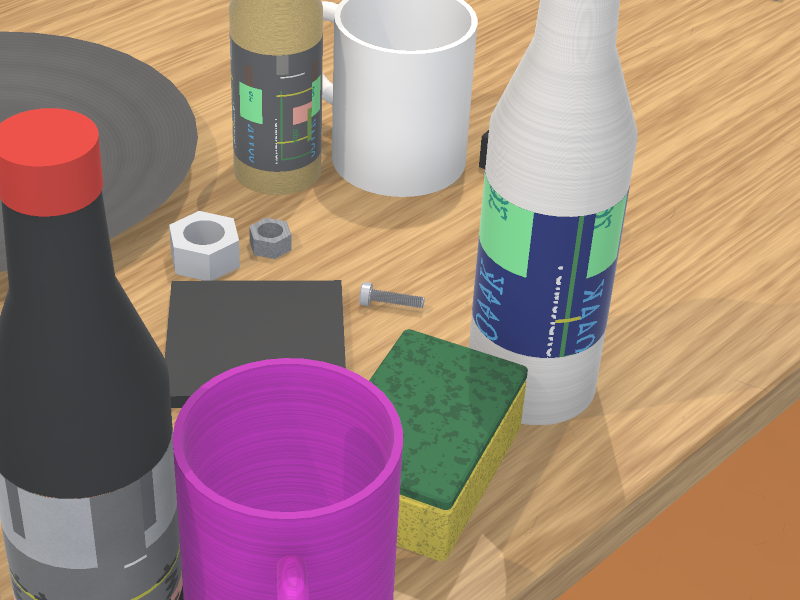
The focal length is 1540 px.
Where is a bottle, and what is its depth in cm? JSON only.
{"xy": [77, 385], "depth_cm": 46.5}
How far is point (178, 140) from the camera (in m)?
0.821
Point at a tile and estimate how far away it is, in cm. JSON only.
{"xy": [249, 327], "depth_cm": 72.0}
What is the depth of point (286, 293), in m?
0.741
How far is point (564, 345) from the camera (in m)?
0.659
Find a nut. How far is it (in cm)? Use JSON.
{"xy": [204, 246], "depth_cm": 75.1}
